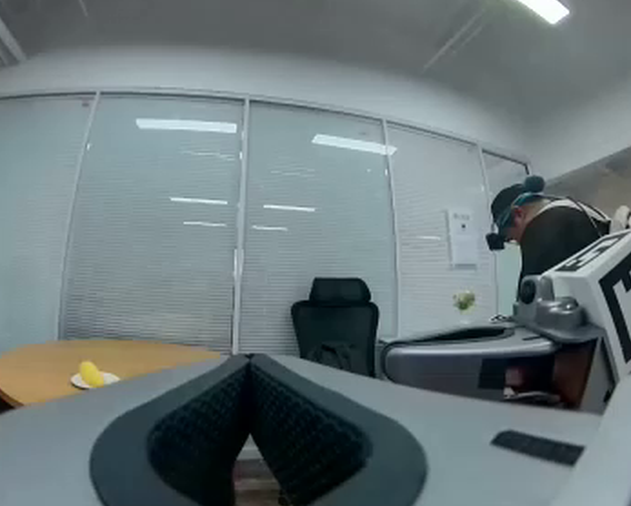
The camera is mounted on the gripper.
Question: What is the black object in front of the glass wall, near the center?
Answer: It is a black office chair with a headrest.

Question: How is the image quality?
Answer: Evenly lit but a bit soft, with wide-angle distortion.

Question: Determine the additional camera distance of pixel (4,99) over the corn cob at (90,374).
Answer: 0.39 metres more distance.

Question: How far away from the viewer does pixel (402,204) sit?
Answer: Roughly 2.05 metres from the viewpoint.

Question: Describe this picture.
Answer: A wide-angle view of an office shows gripper jaws in front, a wooden table with a yellow item on a white plate, a black chair by a glass wall with blinds, and a person in dark clothes wearing head gear on the right.

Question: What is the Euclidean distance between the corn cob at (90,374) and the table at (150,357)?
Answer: Estimated: 0.42 metres.

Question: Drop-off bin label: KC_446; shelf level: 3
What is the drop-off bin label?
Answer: The drop-off bin label is KC_446.

